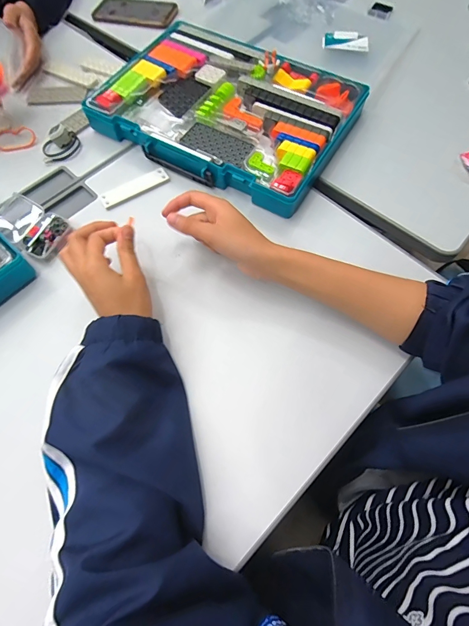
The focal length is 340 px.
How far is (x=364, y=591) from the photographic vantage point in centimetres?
19.1

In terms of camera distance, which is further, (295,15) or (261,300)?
(295,15)

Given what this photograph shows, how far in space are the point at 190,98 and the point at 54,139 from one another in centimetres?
21.7

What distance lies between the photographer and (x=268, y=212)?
47.8 cm

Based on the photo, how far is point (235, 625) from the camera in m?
0.257

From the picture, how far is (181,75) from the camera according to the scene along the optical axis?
0.549 m

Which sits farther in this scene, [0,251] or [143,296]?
[0,251]

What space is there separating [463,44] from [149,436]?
840mm

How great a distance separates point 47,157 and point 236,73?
32.2 centimetres

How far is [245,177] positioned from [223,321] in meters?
0.200

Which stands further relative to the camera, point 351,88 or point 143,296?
point 351,88

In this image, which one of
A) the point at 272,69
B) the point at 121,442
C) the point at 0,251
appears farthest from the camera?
the point at 272,69

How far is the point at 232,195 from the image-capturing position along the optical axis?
0.493 m

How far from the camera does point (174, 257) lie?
0.448 m

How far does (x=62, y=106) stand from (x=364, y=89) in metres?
0.487

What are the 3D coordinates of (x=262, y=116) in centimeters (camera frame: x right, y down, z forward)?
(4.2, -28.9, 50.6)

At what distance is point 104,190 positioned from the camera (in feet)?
1.634

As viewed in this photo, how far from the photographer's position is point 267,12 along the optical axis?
67.0 cm

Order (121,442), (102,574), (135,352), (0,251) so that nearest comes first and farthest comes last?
(102,574), (121,442), (135,352), (0,251)

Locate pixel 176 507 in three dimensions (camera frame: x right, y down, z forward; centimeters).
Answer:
(-4.8, 16.1, 28.5)

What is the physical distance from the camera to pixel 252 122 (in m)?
0.495

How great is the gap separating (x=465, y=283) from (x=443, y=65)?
1.852 ft

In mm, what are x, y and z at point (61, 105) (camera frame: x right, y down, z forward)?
(-290, -346, 574)
